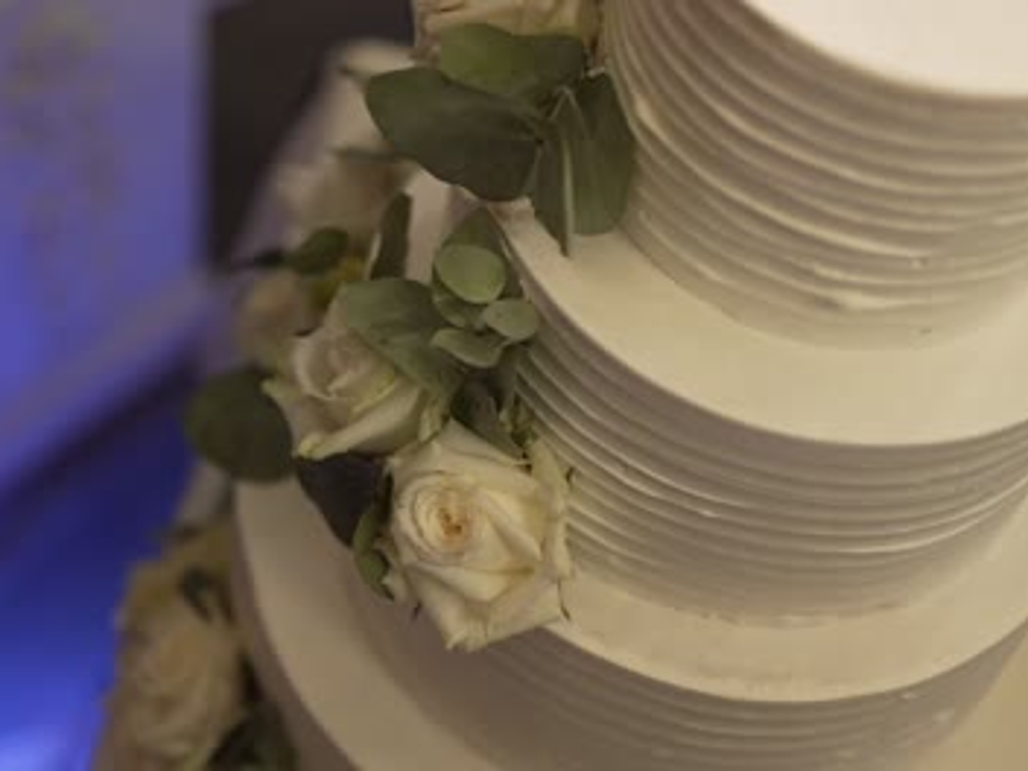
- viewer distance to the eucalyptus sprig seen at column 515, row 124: 84 cm
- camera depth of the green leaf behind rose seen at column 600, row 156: 83 cm
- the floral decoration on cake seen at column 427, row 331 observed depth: 86 cm
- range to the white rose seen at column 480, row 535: 84 cm
